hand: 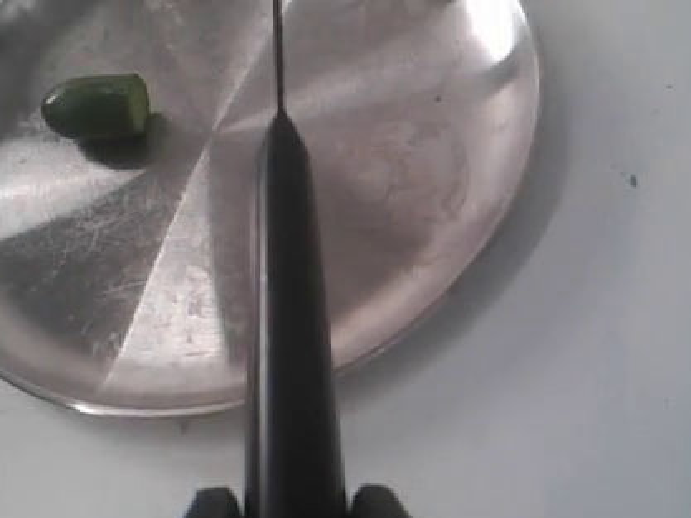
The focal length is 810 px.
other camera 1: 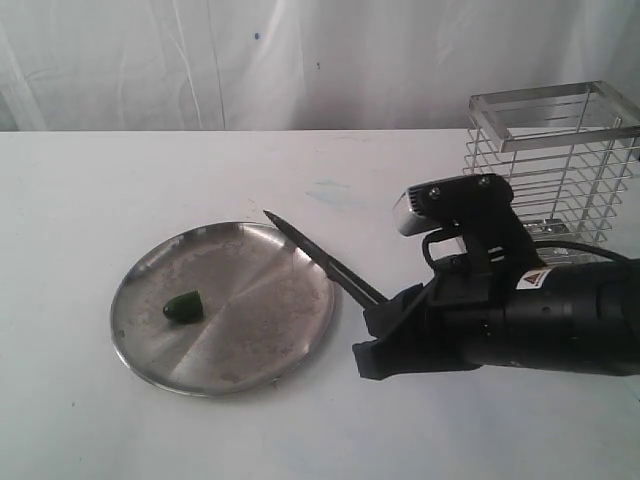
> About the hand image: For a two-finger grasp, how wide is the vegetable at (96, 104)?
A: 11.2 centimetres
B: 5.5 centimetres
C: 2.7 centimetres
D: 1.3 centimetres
C
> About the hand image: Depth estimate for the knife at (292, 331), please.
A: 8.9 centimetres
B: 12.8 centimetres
B
